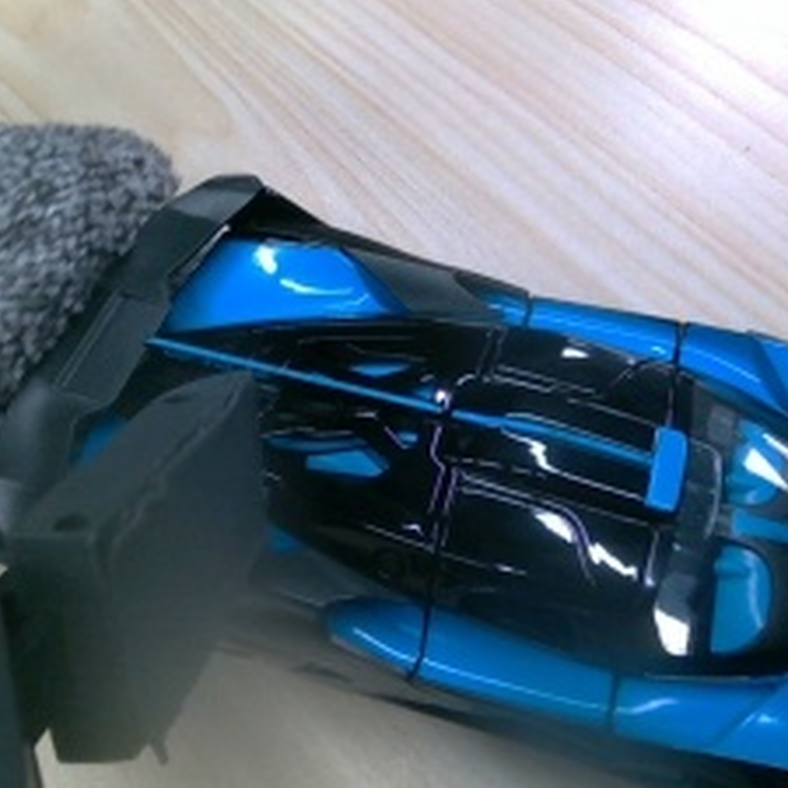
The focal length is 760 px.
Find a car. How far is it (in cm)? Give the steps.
Location: (555, 464)
Edges: (535, 718), (646, 316)
Apparent size = √((646 − 535)² + (718 − 316)²) = 417 px
Real size ≈ 5.7 cm
Depth = focal length × real size ÷ apparent size = 760 × 5.7 ÷ 417 = 10.4 cm
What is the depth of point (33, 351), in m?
0.109
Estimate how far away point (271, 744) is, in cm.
11.0
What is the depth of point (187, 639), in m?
0.072
